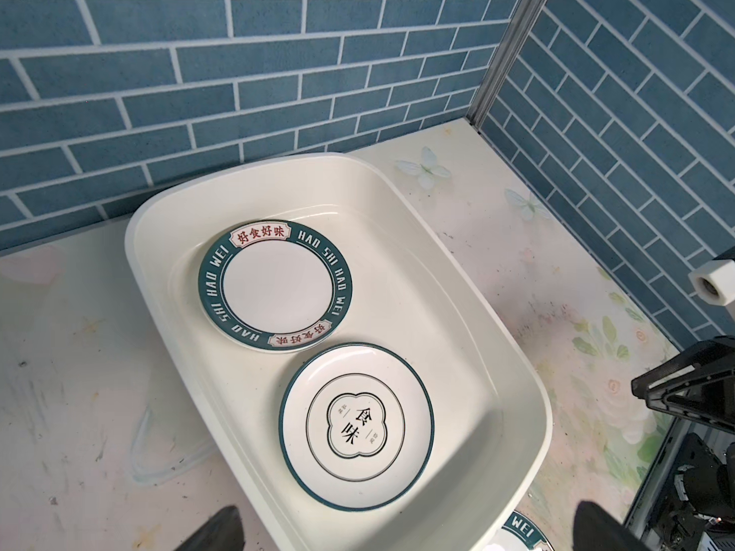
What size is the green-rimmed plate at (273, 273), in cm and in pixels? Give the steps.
Actual size ≈ 17.4 cm
Edge pixels: (275, 219), (275, 350)
Apparent size = 350 - 219 = 131 px
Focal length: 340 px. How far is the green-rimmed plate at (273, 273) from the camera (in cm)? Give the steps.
Distance from the camera = focal length * actual size / apparent size = 340 * 17.4 / 131 = 45.2 cm
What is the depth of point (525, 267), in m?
0.635
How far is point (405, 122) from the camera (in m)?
0.694
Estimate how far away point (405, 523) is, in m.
0.375
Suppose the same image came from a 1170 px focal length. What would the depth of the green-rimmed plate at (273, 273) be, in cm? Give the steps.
Distance from the camera = focal length * actual size / apparent size = 1170 * 17.4 / 131 = 155.4 cm
